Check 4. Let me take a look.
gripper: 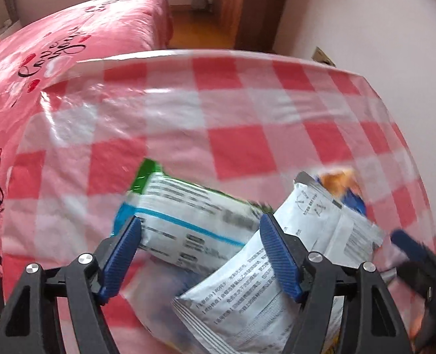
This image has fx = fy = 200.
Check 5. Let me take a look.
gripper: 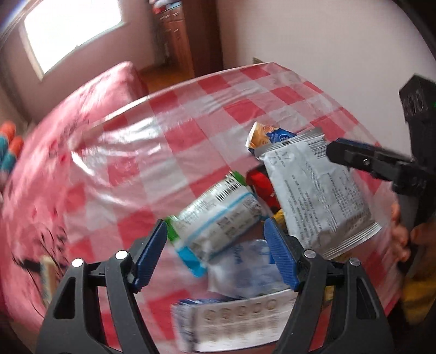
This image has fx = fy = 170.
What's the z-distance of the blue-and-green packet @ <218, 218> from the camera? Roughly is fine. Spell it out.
One hundred fifty-one millimetres.
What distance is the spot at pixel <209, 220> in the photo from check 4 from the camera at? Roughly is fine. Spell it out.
One hundred twenty-four millimetres.
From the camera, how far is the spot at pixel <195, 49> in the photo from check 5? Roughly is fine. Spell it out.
One thousand one hundred twelve millimetres.
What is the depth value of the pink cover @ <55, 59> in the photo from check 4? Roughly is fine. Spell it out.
Three hundred seventy-seven millimetres.
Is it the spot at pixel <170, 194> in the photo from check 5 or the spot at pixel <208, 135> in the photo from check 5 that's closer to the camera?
The spot at pixel <170, 194> in the photo from check 5.
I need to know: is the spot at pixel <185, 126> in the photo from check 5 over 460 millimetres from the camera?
Nope.
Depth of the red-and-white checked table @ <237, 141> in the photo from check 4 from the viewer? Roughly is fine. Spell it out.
One hundred eighty-nine millimetres.
